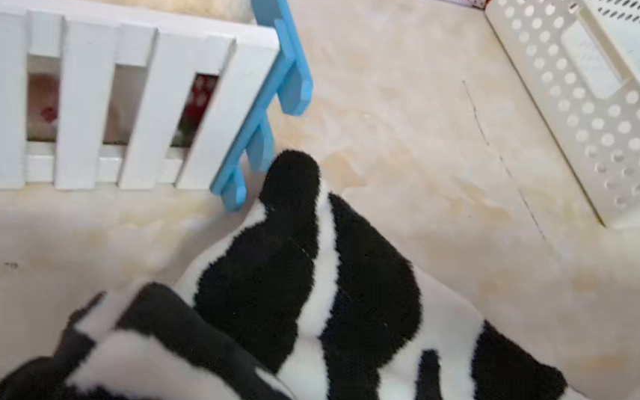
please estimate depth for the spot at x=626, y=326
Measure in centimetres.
39.8
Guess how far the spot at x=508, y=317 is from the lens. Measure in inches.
13.5
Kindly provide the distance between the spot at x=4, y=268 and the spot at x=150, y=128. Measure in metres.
0.088
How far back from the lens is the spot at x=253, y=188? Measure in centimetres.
29.1
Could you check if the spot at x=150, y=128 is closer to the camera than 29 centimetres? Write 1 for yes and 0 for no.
1
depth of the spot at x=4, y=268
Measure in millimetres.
205
